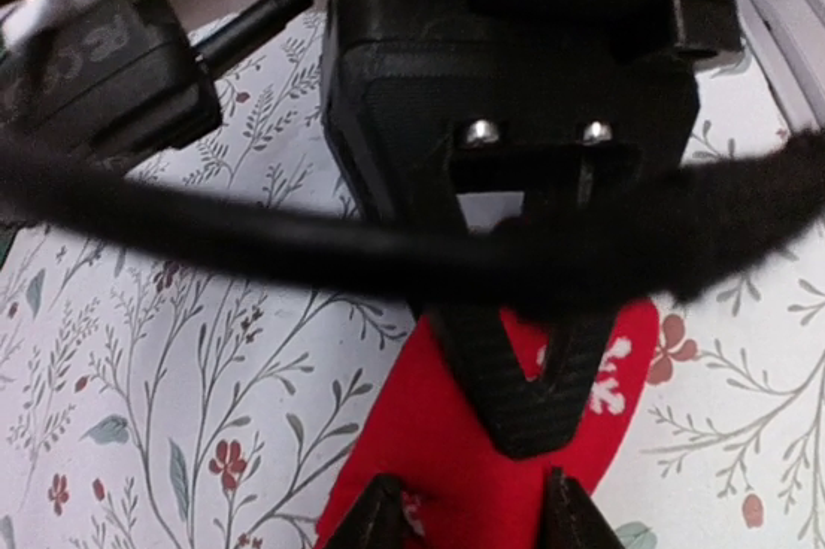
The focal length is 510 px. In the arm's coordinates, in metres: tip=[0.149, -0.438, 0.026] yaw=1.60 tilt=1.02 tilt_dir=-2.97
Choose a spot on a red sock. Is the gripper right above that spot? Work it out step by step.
Red sock: at (472, 502)
Going straight down, the gripper lands at: (474, 499)
Gap right in the image ≈ 0.002 m
Gap up in the image ≈ -0.001 m
Image right, in the arm's axes = (cos(yaw), sin(yaw)) = (cos(1.60), sin(1.60)) = (-0.029, 1.000)
Image up, in the arm's axes = (-sin(yaw), cos(yaw)) = (-1.000, -0.029)
Move = gap right · image right + gap up · image up = 0.002 · (-0.029, 1.000) + (-0.001) · (-1.000, -0.029) = (0.001, 0.002) m
New position = tip + move = (0.149, -0.438) + (0.001, 0.002) = (0.150, -0.436) m
Distance to move = √(0.001² + 0.002²) = 0.002 m
Lined up (within 0.02 m)? 0.002 < 0.02, so yes
